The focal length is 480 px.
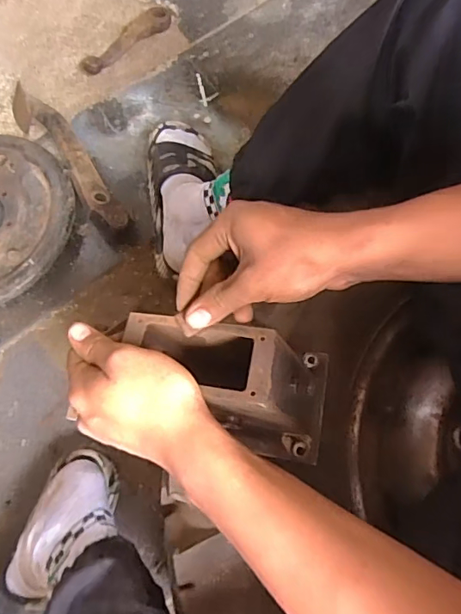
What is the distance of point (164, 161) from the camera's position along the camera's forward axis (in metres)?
0.68

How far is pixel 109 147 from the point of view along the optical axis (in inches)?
30.76

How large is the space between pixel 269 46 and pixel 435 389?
2.207ft

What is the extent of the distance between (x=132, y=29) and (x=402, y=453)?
0.81 meters

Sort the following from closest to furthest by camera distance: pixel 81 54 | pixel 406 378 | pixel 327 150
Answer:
pixel 327 150, pixel 406 378, pixel 81 54

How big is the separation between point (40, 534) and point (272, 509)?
0.32 meters

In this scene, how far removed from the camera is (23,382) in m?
0.67

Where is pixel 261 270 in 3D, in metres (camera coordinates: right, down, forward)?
(0.020, -0.026, 0.316)

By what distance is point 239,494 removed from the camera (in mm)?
291

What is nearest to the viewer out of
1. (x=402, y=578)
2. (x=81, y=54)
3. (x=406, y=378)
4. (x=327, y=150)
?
(x=402, y=578)

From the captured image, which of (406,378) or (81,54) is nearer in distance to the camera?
(406,378)

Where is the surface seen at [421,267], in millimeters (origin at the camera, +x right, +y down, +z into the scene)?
(126, -27, 313)

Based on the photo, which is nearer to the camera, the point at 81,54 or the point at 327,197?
the point at 327,197

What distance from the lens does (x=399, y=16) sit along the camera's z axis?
39.7 cm

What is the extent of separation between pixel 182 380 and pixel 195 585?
21.8 cm

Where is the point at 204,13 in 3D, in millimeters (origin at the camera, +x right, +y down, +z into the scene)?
(-50, -567, 878)

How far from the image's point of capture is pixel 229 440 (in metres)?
0.31

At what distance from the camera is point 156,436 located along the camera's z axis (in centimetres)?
31.4

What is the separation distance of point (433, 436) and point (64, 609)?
0.37 m

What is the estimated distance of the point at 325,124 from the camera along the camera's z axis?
0.47 meters

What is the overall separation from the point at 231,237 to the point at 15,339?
18.41 inches

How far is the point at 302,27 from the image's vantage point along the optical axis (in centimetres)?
85.0
